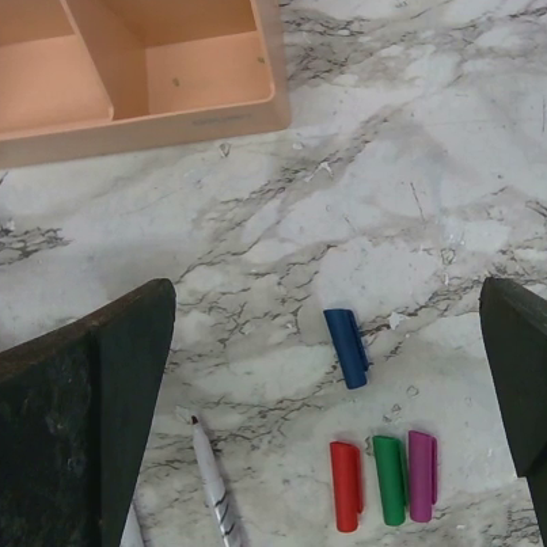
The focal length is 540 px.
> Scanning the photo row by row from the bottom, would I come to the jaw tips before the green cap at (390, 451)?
no
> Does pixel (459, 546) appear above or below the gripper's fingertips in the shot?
below
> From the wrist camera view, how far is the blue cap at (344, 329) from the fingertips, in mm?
127 mm
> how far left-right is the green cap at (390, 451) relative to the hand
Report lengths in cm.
right by 2.6 cm
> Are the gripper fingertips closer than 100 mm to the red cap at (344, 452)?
no
